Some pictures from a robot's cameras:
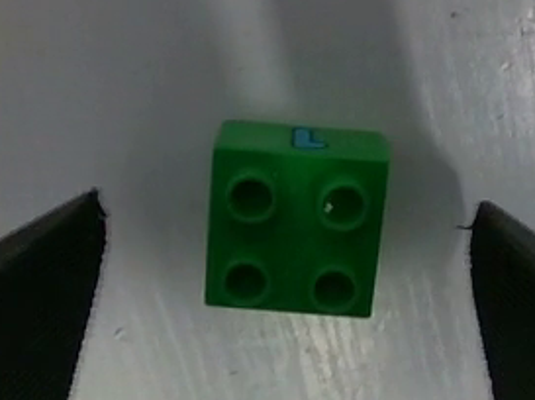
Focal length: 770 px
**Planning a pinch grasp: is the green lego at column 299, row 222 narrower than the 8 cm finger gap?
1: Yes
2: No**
1

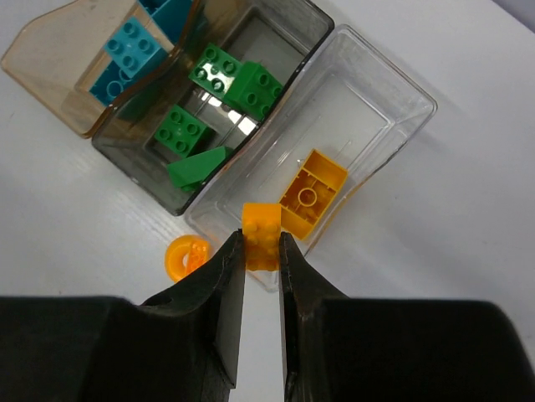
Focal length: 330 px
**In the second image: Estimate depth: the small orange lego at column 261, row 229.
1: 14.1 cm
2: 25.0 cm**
1

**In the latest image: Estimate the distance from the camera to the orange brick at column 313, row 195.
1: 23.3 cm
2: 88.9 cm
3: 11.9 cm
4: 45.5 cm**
1

